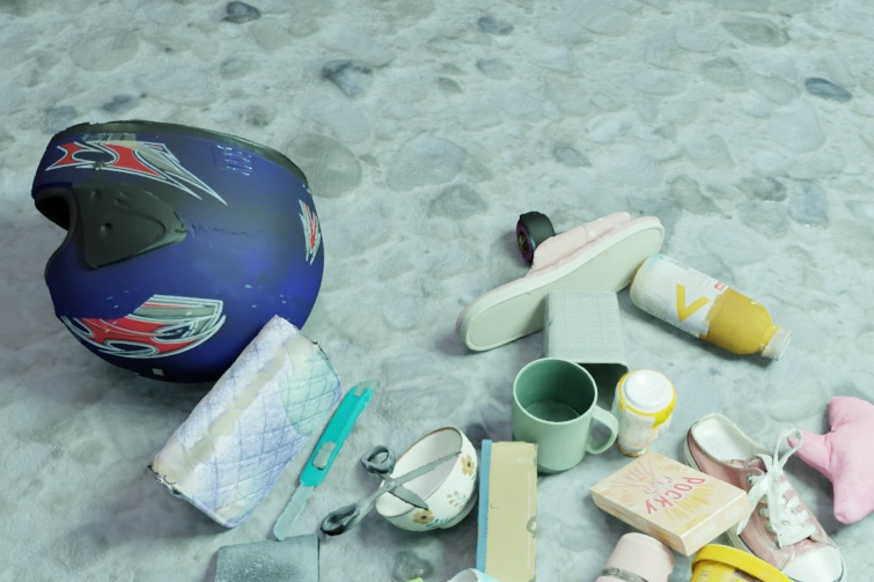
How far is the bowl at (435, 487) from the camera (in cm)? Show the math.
Edge pixels: (429, 432), (428, 531)
Actual size across the line of sight ≈ 9.8 cm
Apparent size = sqrt((429 - 428)^2 + (531 - 432)^2) = 99 px
Focal length ≈ 1060 px
Depth = focal length * actual size / apparent size = 1060 * 9.8 / 99 = 104.9 cm
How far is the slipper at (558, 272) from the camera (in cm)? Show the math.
Edge pixels: (457, 327), (664, 227)
Actual size across the line of sight ≈ 26.1 cm
Apparent size = sqrt((664 - 457)^2 + (327 - 227)^2) = 230 px
Depth = focal length * actual size / apparent size = 1060 * 26.1 / 230 = 120.3 cm
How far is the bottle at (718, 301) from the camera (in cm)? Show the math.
Edge pixels: (635, 273), (785, 347)
Actual size across the line of sight ≈ 19.1 cm
Apparent size = sqrt((785 - 635)^2 + (347 - 273)^2) = 167 px
Depth = focal length * actual size / apparent size = 1060 * 19.1 / 167 = 121.2 cm
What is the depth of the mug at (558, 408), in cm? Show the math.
Edge pixels: (557, 358), (557, 473)
Actual size across the line of sight ≈ 11.9 cm
Apparent size = 473 - 358 = 115 px
Depth = focal length * actual size / apparent size = 1060 * 11.9 / 115 = 109.7 cm
